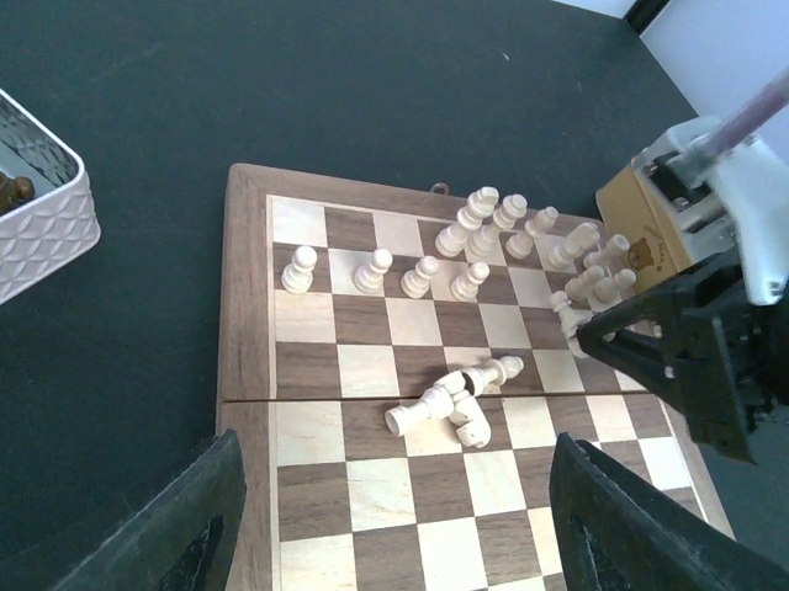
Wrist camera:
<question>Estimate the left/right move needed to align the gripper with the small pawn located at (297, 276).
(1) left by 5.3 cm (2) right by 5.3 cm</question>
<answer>(1) left by 5.3 cm</answer>
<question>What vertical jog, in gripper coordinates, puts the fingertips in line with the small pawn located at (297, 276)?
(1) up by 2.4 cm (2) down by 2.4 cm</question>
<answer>(2) down by 2.4 cm</answer>
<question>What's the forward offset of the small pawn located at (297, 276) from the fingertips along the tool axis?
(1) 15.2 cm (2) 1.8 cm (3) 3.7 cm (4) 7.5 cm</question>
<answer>(1) 15.2 cm</answer>
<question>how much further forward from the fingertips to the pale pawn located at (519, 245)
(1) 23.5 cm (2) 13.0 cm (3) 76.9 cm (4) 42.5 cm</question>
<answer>(1) 23.5 cm</answer>
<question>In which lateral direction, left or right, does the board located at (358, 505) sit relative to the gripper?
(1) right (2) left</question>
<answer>(2) left</answer>
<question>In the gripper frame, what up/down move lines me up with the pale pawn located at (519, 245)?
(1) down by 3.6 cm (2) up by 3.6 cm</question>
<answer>(1) down by 3.6 cm</answer>
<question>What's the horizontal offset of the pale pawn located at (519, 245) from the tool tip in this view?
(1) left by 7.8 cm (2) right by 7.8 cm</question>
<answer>(2) right by 7.8 cm</answer>
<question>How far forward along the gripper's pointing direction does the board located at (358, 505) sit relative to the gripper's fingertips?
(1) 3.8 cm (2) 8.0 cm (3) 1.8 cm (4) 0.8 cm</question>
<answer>(2) 8.0 cm</answer>
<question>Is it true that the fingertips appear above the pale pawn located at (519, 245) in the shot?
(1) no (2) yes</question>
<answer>(1) no</answer>
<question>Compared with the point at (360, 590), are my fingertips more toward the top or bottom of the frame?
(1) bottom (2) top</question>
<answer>(2) top</answer>
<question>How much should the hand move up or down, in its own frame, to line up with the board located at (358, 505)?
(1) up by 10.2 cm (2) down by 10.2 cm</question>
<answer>(2) down by 10.2 cm</answer>
